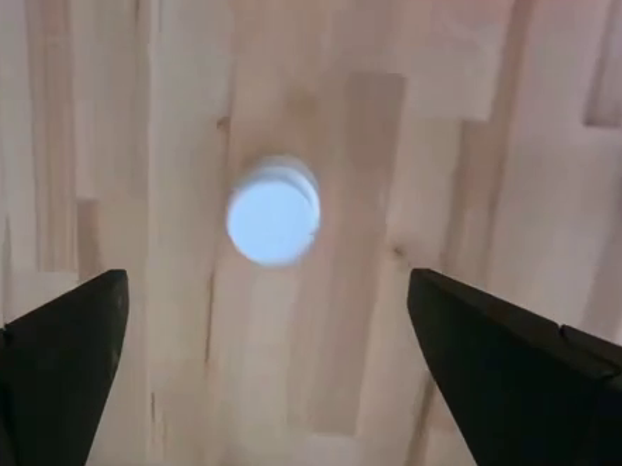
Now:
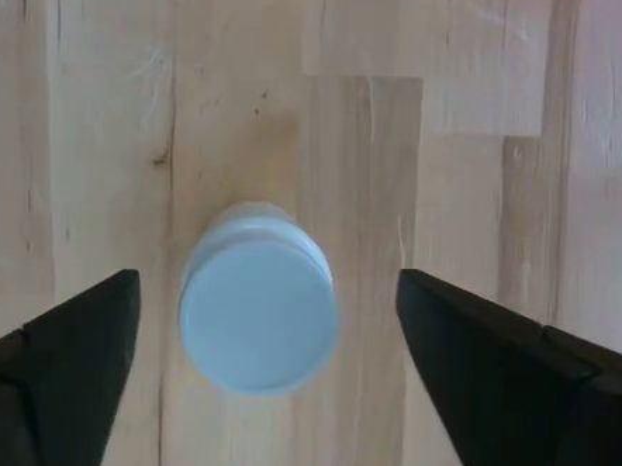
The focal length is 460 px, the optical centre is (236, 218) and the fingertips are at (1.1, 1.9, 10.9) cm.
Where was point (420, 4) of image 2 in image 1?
[410, 22]
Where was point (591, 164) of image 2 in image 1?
[526, 142]
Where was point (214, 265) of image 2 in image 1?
[251, 194]
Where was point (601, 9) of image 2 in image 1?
[546, 28]
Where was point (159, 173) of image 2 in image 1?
[220, 131]
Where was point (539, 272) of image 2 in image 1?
[480, 214]
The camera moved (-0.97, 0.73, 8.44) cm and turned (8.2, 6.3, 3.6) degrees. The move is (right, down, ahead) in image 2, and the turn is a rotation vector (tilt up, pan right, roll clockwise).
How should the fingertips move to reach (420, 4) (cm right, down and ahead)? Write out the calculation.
In image 1: (410, 22)
Lens distortion: small
Without the rotation = (410, 22) rotated by (-8.2, -6.3, -3.6) degrees = (338, 93)
Disparity in y = 93 - 4 = 89 px
Pixels from centre = 93 - 218 = -125 px
Depth = (focal length * move down - pixels from centre * move ahead) / disparity = (460 * 0.73 - (-125) * 8.44) / 89 = (335.8 - (-1055)) / 89 = 1390.8 / 89 = 15.6 cm
Right of the camera = (x - centre x) * depth / focal length = (420 - 236) * 15.6 / 460 = 6.2 cm
Down from the camera = (y - centre y) * depth / focal length = (4 - 218) * 15.6 / 460 = -7.3 cm
From the fingertips = (right, down, depth) - fingertips = (6.2, -7.3, 15.6) - (1.1, 1.9, 10.9) = (5.1, -9.2, 4.7) cm
If I closed now, would that point be between the fingertips? no
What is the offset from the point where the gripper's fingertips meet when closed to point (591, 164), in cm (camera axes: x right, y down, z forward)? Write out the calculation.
In image 1: (526, 142)
Lens distortion: small
Without the rotation = (526, 142) rotated by (-8.2, -6.3, -3.6) degrees = (453, 196)
Disparity in x = 453 - 591 = -138 px
Pixels from centre = 453 - 236 = 217 px
Depth = (focal length * move right - pixels from centre * move ahead) / disparity = (460 * (-0.97) - 217 * 8.44) / (-138) = (-446.2 - 1831.48) / (-138) = -2277.68 / (-138) = 16.5 cm
Right of the camera: about 13.0 cm
Down from the camera: about -2.0 cm
From the fingertips = (right, down, depth) - fingertips = (13.0, -2.0, 16.5) - (1.1, 1.9, 10.9) = (11.9, -3.9, 5.6) cm
If I closed now, would that point be between the fingertips? no
